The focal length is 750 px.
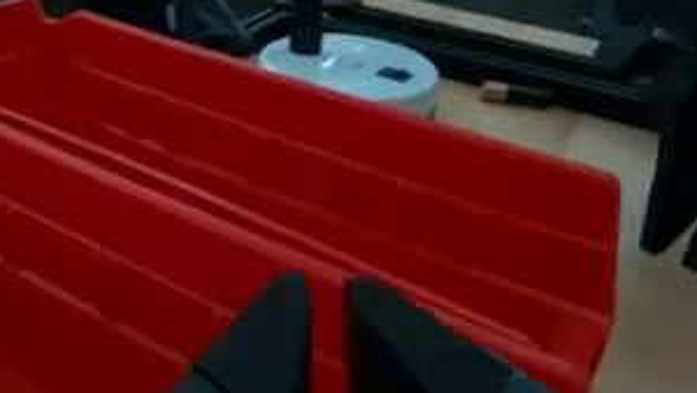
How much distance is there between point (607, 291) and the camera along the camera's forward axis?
264 millimetres

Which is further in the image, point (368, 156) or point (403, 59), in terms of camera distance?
point (403, 59)

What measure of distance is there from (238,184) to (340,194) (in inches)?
1.86

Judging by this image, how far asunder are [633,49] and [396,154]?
184mm

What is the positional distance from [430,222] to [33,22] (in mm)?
214

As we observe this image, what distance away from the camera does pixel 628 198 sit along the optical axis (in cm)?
46.6

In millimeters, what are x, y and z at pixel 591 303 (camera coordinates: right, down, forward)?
(81, 36, 268)

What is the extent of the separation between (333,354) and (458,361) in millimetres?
117

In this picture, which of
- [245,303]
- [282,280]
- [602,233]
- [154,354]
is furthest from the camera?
[602,233]

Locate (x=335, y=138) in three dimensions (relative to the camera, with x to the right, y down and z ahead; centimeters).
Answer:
(-0.6, -2.2, 29.2)

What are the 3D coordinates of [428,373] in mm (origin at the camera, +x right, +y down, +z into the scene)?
(8, 17, 76)

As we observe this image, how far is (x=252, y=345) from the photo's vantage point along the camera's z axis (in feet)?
0.260

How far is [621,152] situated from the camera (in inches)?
20.55

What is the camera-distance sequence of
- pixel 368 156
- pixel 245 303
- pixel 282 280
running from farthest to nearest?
pixel 368 156 → pixel 245 303 → pixel 282 280

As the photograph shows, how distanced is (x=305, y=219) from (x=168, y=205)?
0.343 feet

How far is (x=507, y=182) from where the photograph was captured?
267mm

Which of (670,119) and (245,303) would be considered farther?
(670,119)

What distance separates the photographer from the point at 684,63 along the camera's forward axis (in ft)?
1.214

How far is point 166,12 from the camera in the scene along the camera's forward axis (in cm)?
227.1

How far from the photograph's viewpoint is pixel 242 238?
0.196 metres

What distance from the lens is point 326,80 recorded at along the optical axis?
1.612ft

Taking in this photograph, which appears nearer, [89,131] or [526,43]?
[89,131]
